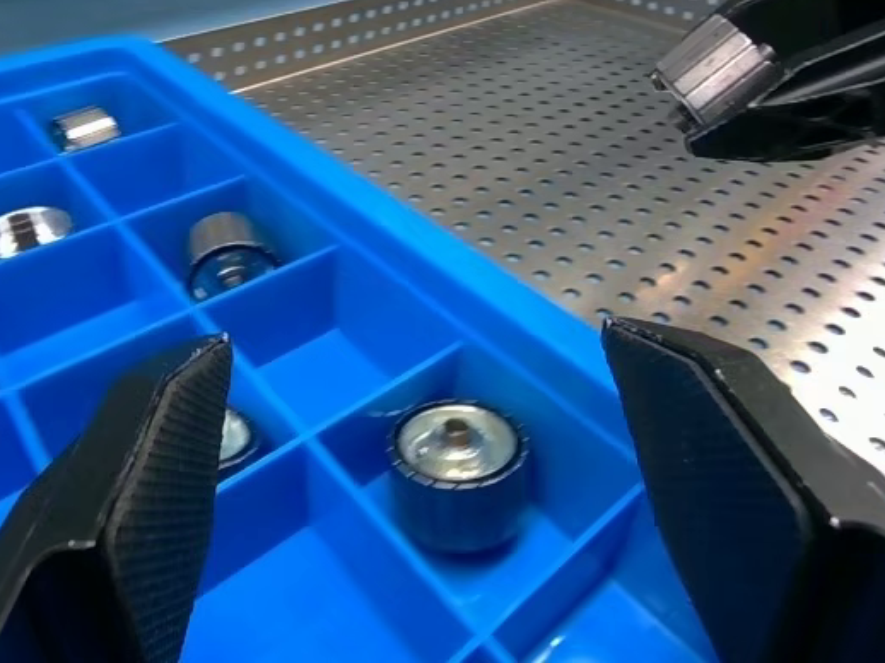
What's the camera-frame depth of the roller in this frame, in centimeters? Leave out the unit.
16
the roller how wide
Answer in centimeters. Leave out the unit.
3
